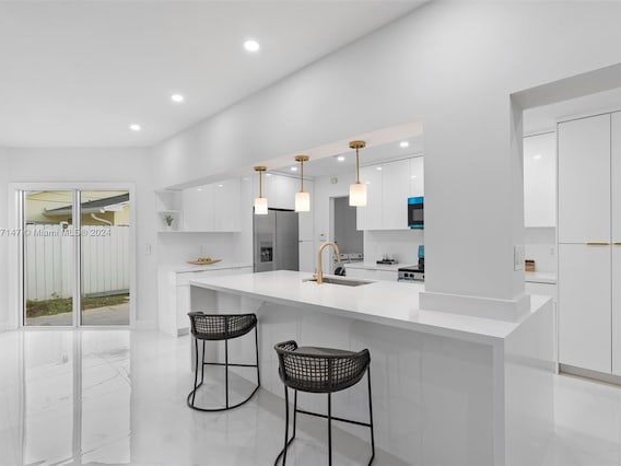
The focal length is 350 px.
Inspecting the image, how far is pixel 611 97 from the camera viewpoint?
288 cm

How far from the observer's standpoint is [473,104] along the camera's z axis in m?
1.89

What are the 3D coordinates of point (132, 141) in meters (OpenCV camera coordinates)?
(-2.50, -1.29, 5.05)

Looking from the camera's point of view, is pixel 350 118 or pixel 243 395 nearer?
pixel 350 118

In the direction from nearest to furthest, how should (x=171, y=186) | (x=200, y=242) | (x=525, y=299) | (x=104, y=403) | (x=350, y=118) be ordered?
(x=525, y=299)
(x=350, y=118)
(x=104, y=403)
(x=171, y=186)
(x=200, y=242)

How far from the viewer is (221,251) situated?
606cm

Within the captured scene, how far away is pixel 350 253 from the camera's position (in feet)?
22.9

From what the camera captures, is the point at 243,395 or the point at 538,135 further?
the point at 538,135

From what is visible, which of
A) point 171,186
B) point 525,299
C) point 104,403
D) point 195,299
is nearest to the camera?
point 525,299

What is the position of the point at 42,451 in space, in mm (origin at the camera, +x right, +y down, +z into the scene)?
(-1715, 1396, 2309)

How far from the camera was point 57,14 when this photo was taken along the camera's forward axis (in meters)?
2.22

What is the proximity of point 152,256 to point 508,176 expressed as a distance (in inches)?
193

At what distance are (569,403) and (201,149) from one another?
429 cm

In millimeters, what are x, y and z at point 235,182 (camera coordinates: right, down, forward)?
(-1215, -827, 5787)

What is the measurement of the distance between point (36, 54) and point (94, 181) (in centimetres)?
302

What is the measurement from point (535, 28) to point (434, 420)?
82.2 inches

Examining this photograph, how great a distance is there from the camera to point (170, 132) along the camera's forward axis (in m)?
4.61

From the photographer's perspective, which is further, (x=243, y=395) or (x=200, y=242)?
(x=200, y=242)

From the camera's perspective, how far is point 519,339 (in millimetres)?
1713

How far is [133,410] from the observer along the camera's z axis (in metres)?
2.80

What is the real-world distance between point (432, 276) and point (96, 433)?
252cm

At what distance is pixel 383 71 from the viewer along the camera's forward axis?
2.28m

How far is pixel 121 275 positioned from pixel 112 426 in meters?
3.33
